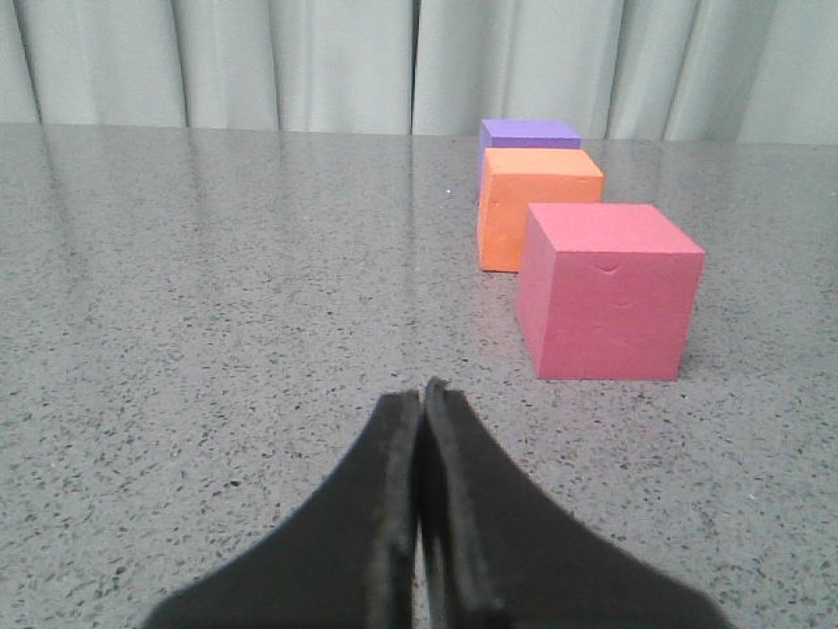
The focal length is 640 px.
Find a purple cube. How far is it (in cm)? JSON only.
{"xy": [499, 131], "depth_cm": 45.0}
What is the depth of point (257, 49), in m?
0.668
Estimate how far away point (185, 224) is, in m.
0.436
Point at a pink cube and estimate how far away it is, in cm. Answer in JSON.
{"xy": [609, 275], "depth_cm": 25.7}
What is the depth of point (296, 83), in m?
0.689
